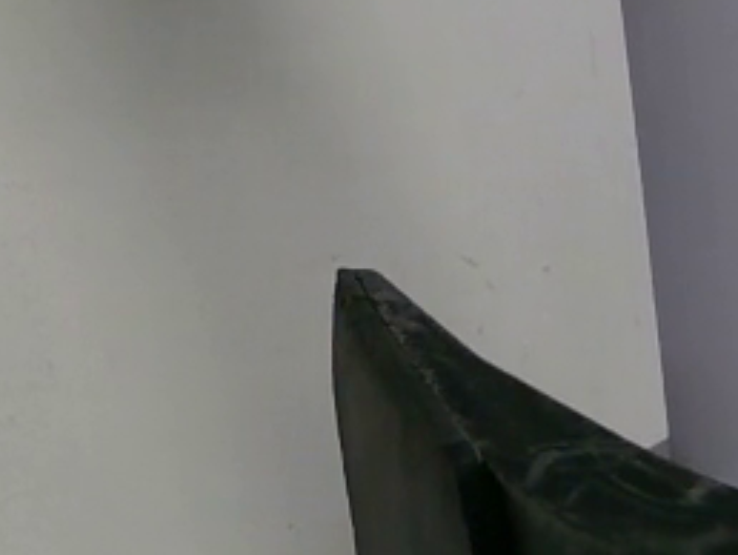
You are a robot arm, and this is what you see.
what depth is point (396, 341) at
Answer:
Roughly 11.5 cm
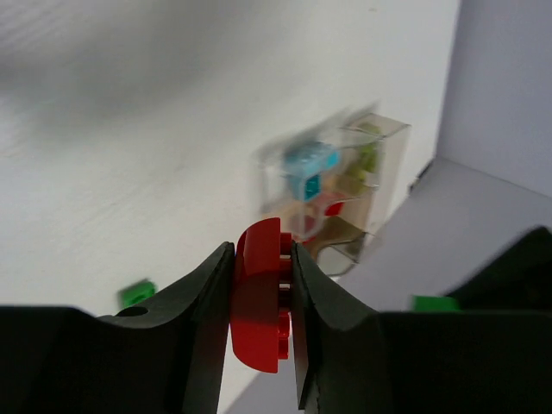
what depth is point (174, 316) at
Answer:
Roughly 6.8 cm
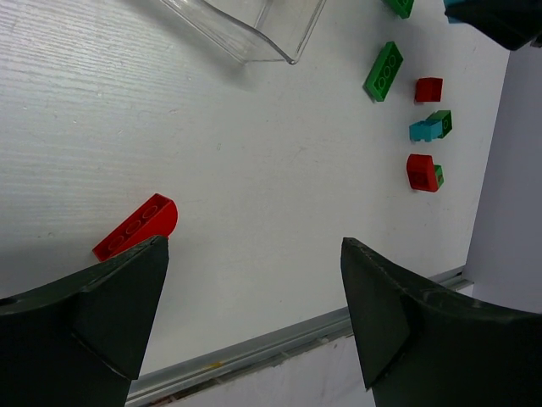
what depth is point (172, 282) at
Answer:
Roughly 28.8 cm
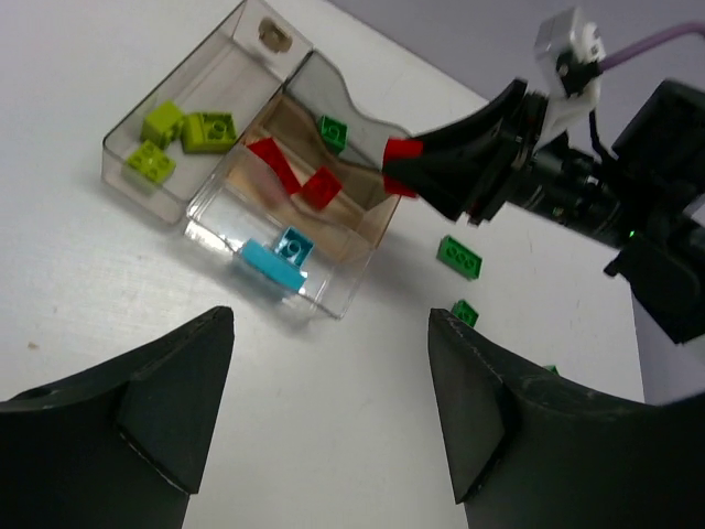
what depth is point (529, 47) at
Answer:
Roughly 60.0 cm
